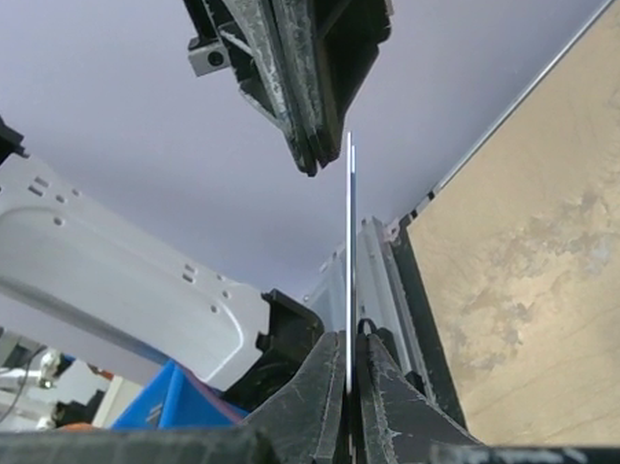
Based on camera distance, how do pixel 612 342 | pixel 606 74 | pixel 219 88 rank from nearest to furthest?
pixel 612 342 → pixel 606 74 → pixel 219 88

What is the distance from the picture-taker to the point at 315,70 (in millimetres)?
163

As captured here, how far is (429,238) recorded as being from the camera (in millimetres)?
599

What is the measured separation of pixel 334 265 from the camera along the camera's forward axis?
74.1 cm

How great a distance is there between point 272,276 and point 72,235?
407mm

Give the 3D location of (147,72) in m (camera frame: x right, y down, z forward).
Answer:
(-0.163, -0.162, 0.625)

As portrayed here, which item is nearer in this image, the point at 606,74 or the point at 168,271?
the point at 168,271

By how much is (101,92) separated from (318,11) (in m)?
0.494

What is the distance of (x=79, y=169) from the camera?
67.4cm

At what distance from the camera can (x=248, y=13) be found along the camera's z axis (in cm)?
16.8

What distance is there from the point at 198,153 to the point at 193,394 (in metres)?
0.266

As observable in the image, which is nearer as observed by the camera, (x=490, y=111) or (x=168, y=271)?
(x=168, y=271)

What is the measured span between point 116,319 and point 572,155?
0.367m

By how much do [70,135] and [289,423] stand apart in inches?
24.99

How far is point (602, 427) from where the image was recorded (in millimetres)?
325

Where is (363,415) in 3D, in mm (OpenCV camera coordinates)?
(8, 27, 88)

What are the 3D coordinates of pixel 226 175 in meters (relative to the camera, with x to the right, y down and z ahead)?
(-0.093, -0.064, 0.688)

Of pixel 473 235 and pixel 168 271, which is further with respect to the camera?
pixel 473 235

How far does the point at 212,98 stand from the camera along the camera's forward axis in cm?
64.2

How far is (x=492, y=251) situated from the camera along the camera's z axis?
0.497 meters

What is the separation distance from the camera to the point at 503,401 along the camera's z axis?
401 mm

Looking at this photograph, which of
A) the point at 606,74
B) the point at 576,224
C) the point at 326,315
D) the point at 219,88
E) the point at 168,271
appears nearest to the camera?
the point at 168,271

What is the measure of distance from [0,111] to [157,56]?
17.1 centimetres
